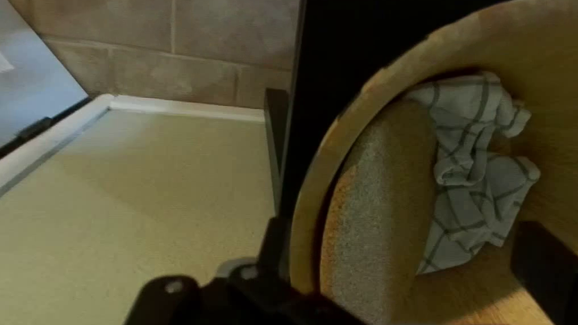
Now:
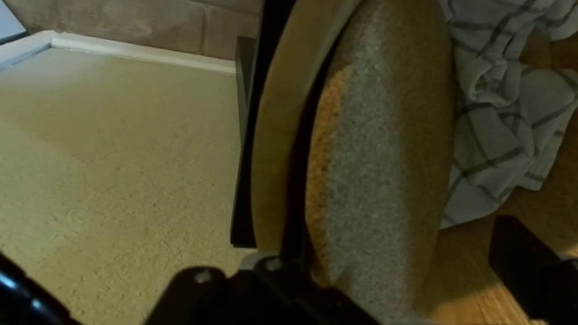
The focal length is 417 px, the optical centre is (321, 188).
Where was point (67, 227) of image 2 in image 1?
[148, 278]
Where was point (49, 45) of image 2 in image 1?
[108, 108]
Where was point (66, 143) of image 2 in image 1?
[136, 204]
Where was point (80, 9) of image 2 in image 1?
[132, 75]
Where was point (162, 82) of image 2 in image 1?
[203, 137]
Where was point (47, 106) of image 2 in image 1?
[116, 170]
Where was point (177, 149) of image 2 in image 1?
[222, 204]
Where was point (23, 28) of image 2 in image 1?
[85, 94]
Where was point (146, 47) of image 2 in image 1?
[187, 103]
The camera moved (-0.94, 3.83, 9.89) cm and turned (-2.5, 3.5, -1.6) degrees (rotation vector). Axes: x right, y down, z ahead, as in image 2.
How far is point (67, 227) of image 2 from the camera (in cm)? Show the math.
Match in image 1: (148, 278)
Lens distortion: small
Without the rotation = (148, 278) rotated by (2.5, -3.5, 1.6) degrees = (117, 256)
Parallax in x = 117 − 67 = 50 px
Pixels from centre = 117 − 321 = -204 px
Depth = (focal length × move right − pixels from centre × move ahead) / parallax = (417 × (-0.94) − (-204) × 9.89) / 50 = (-391.98 − (-2017.56)) / 50 = 1625.58 / 50 = 32.5 cm
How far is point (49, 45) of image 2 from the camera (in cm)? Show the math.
Match in image 1: (108, 108)
Lens distortion: small
Without the rotation = (108, 108) rotated by (2.5, -3.5, 1.6) degrees = (75, 79)
Parallax in y = 79 − 45 = 34 px
Pixels from centre = 79 − 188 = -109 px
Depth = (focal length × move down − pixels from centre × move ahead) / parallax = (417 × 3.83 − (-109) × 9.89) / 34 = (1597.11 − (-1078.01)) / 34 = 2675.12 / 34 = 78.7 cm
